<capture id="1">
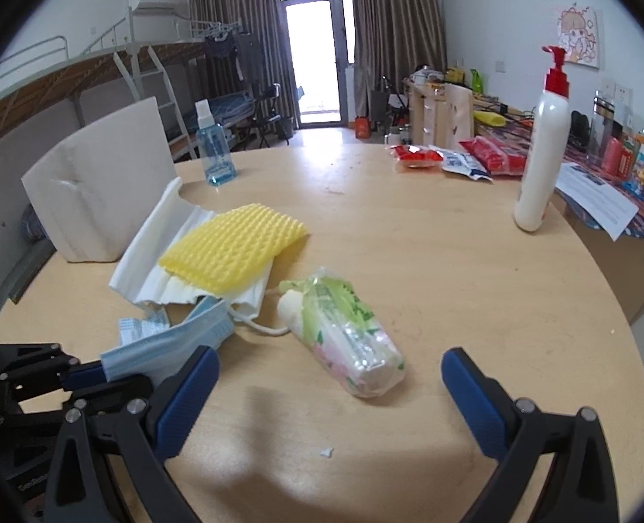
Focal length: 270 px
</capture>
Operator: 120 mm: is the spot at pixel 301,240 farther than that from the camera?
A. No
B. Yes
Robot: B.
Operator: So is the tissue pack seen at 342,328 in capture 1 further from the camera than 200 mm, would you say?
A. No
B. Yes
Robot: A.
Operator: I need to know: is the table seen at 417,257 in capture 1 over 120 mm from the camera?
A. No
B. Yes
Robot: B.
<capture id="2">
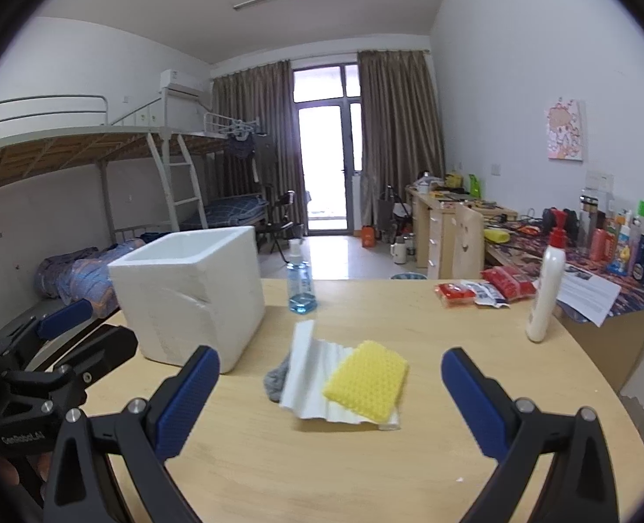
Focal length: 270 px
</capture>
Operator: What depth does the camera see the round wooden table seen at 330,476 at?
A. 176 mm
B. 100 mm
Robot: A.
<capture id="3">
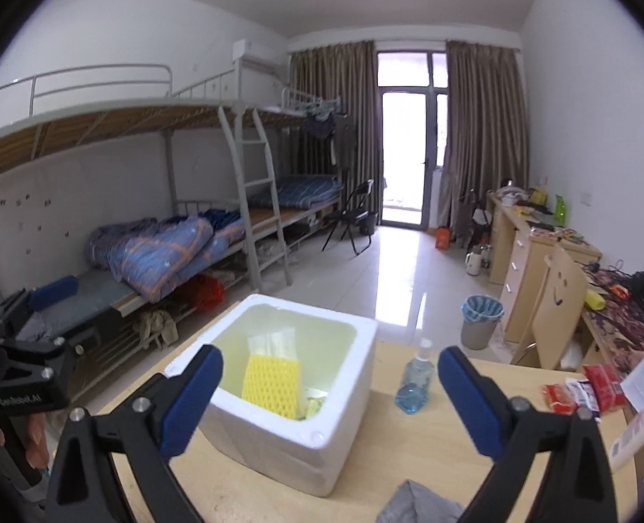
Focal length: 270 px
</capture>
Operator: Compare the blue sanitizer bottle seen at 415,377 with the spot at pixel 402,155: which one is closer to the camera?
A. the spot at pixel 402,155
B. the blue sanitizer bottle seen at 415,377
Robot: B.
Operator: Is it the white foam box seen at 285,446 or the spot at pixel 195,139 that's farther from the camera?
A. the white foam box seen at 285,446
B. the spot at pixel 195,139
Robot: B.
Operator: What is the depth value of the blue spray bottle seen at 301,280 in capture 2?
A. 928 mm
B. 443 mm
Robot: B.
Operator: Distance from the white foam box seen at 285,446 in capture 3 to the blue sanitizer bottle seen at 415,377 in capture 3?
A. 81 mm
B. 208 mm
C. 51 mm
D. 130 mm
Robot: B.
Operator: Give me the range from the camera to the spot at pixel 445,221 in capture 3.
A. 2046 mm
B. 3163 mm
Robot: B.
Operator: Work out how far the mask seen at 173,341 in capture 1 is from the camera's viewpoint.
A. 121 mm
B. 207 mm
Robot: A.
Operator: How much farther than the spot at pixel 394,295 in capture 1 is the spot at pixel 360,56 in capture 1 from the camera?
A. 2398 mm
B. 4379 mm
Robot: A.
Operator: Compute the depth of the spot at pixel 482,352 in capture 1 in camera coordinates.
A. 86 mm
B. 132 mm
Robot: B.
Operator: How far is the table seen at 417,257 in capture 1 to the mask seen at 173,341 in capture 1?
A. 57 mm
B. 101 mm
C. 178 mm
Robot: C.
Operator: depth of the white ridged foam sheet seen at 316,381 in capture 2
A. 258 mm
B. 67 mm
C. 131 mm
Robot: A.
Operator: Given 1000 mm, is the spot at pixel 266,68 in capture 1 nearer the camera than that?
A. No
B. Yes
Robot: A.
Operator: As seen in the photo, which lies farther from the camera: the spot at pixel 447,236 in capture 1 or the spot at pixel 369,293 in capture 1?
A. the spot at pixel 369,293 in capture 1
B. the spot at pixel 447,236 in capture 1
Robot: B.
